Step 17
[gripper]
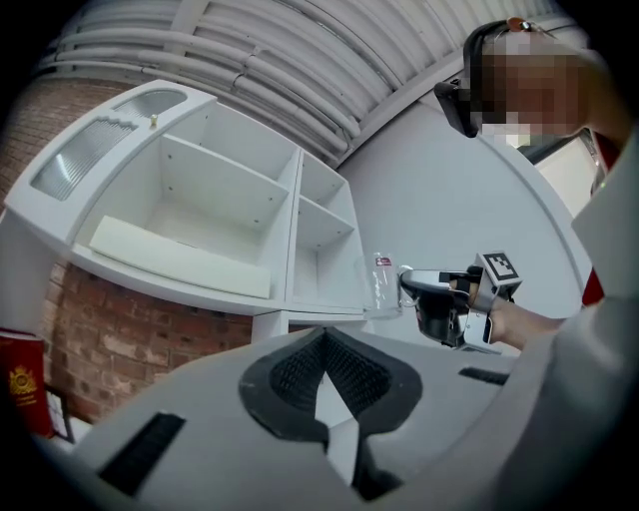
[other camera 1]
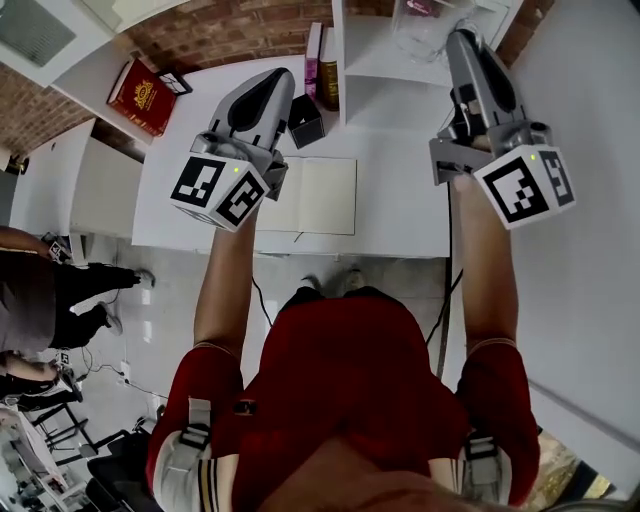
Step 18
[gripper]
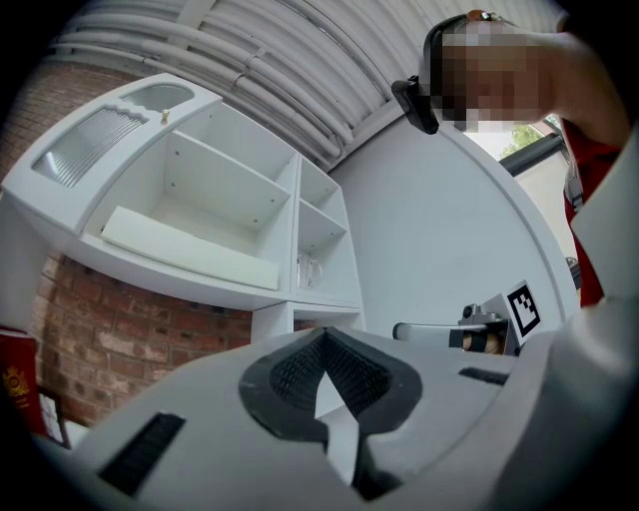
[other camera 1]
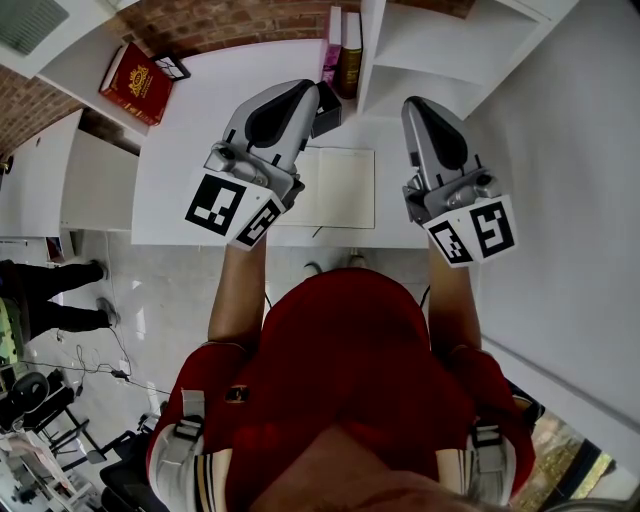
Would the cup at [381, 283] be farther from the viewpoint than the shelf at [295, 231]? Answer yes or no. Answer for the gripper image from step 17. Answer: no
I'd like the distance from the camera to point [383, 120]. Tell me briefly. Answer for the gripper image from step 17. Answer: Approximately 103.4 centimeters.
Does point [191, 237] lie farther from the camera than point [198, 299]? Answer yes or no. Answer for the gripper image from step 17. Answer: yes
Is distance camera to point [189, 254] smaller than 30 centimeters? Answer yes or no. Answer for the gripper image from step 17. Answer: yes
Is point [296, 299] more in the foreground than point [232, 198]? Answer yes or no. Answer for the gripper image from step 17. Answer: yes
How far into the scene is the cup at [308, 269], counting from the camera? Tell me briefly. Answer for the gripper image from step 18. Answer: The camera is 72.5 centimeters from the cup at [308, 269].
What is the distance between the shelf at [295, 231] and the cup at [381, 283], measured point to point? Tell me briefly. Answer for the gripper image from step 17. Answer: About 24.2 centimeters, straight-line.
